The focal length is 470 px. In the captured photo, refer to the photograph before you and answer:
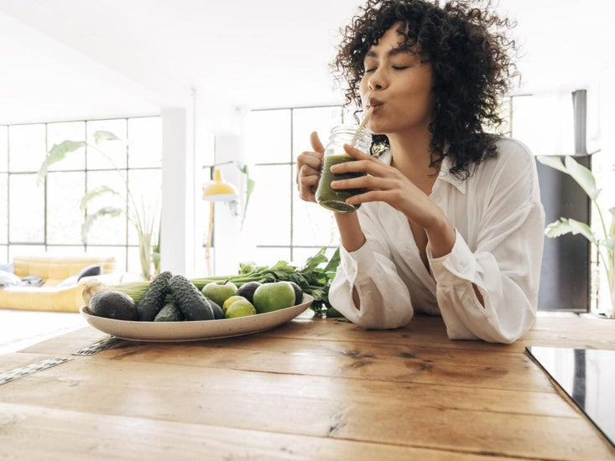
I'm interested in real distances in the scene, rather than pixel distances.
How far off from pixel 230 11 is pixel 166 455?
449 centimetres

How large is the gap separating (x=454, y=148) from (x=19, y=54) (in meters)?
5.76

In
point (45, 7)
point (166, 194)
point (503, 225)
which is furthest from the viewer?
point (166, 194)

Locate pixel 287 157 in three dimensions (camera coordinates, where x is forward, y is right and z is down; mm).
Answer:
(7934, -343, -1250)

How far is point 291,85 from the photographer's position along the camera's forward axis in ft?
21.3

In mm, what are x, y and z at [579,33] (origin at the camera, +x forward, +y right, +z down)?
(4762, 2782, -2014)

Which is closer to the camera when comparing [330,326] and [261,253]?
[330,326]

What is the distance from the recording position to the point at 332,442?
0.49m

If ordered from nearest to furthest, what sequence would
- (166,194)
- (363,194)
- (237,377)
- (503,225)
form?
1. (237,377)
2. (363,194)
3. (503,225)
4. (166,194)

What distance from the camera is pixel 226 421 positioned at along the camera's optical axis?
0.55m

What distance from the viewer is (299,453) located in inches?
18.4

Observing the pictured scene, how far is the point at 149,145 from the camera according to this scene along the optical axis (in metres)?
8.34

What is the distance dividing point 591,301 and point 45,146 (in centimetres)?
951

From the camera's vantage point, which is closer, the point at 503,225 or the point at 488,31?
the point at 503,225

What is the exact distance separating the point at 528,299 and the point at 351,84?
941 mm

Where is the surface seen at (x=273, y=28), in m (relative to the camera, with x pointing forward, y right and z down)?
(4.66, -0.34, -2.03)

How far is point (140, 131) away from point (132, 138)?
200 mm

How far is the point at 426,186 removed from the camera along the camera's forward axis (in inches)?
55.0

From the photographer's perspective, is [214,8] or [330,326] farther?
[214,8]

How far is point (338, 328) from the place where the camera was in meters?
1.11

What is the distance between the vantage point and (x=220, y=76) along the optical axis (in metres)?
6.14

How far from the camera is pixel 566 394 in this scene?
2.09 ft

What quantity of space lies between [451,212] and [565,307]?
6203 mm
